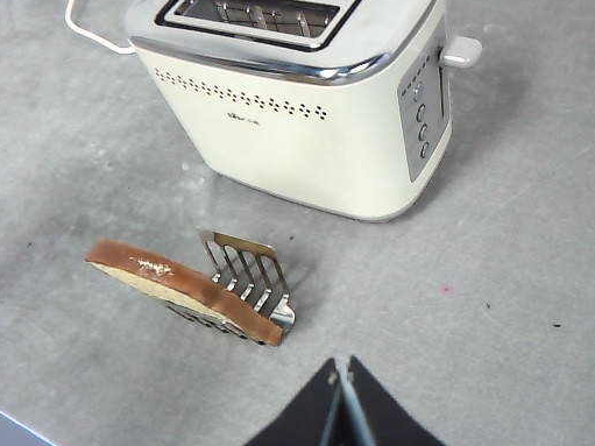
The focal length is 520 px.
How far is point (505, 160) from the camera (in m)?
0.501
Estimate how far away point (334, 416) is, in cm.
10.3
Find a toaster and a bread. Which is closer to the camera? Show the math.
Toaster: pixel (307, 96), depth: about 36.2 cm
Bread: pixel (161, 277), depth: about 32.4 cm
Depths: 32.4 < 36.2
Closer: bread
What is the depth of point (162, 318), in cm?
49.0
